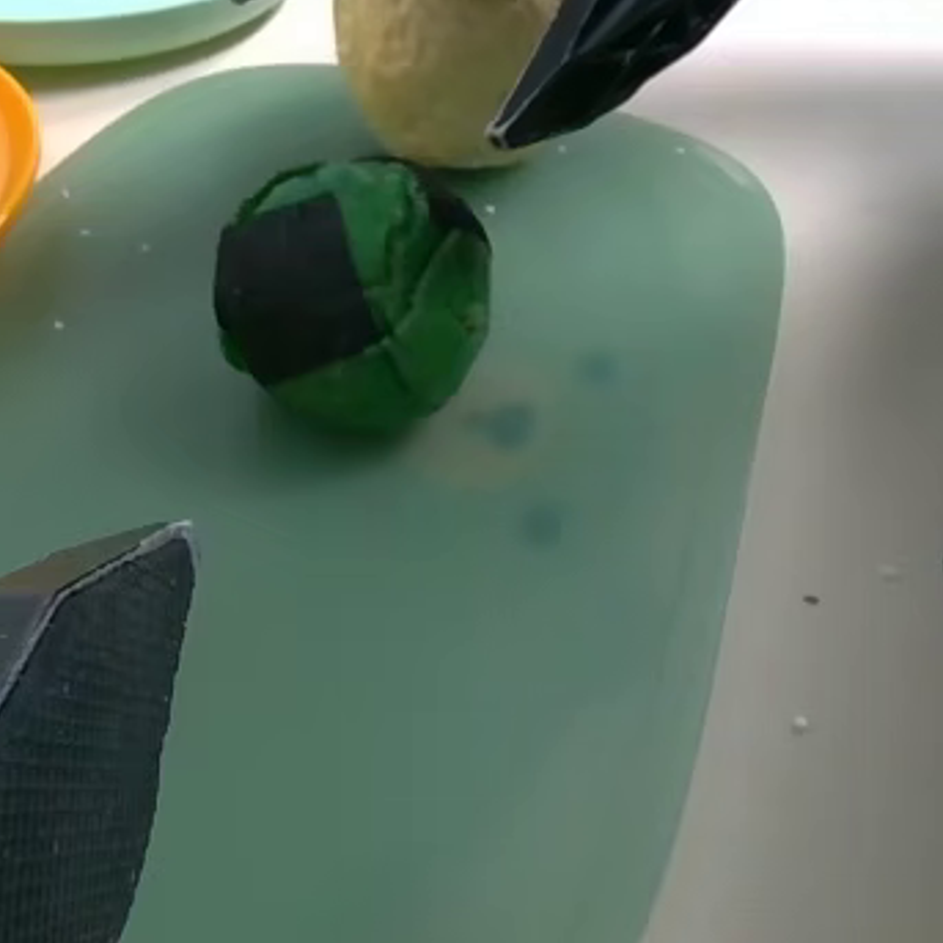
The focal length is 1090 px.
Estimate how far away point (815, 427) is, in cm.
25.7
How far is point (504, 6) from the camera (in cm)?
27.8
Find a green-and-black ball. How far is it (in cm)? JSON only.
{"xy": [353, 268], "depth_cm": 20.8}
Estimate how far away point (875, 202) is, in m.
0.33
